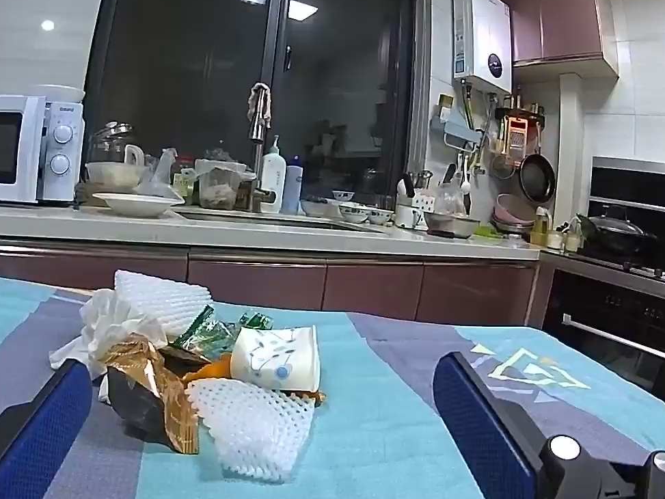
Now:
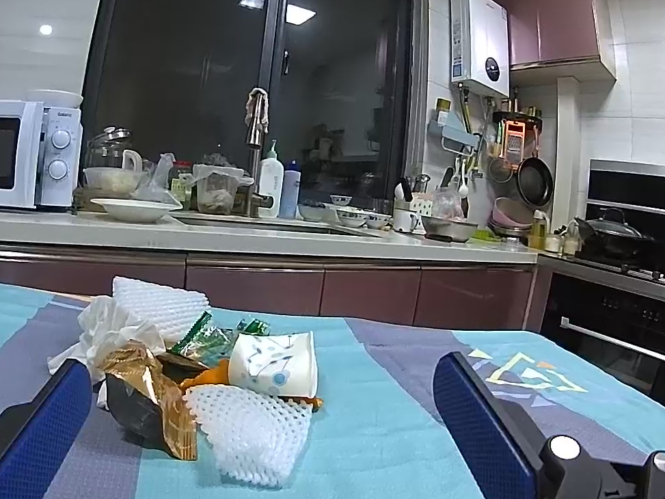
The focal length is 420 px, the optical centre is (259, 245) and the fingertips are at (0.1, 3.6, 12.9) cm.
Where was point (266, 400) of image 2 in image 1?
[268, 395]
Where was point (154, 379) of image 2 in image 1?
[156, 372]
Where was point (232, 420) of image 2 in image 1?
[234, 414]
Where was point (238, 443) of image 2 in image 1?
[241, 438]
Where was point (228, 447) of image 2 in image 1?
[231, 441]
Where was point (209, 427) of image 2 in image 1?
[211, 421]
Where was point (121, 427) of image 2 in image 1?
[122, 421]
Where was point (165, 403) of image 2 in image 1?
[167, 397]
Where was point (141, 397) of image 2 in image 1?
[143, 390]
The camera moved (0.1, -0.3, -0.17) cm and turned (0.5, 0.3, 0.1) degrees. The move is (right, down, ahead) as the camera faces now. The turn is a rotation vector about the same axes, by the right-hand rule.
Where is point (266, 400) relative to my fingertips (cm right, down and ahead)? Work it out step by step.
Match in image 1: (268, 395)
Lens distortion: small
With the camera's turn undone = (268, 395) rotated by (-0.5, -0.3, -0.1) degrees = (266, 399)
Disparity in y = 399 - 400 = -1 px, too small to triangulate
Estimated depth ~ 30.9 cm
Right of the camera ~ 0.5 cm
Down from the camera ~ 12.0 cm
Offset = (right, down, depth) - fingertips = (0.5, 12.0, 30.9) - (0.1, 3.6, 12.9) = (0.4, 8.4, 18.0) cm
Between the fingers? no
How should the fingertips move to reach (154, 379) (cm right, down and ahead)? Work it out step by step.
Match in image 1: (156, 372)
Lens distortion: small
With the camera's turn undone = (156, 372) rotated by (-0.5, -0.3, -0.1) degrees = (154, 376)
Disparity in y = 376 - 379 = -3 px, too small to triangulate
Estimated depth ~ 26.4 cm
Right of the camera ~ -7.0 cm
Down from the camera ~ 8.9 cm
Offset = (right, down, depth) - fingertips = (-7.0, 8.9, 26.4) - (0.1, 3.6, 12.9) = (-7.1, 5.3, 13.5) cm
Between the fingers? no
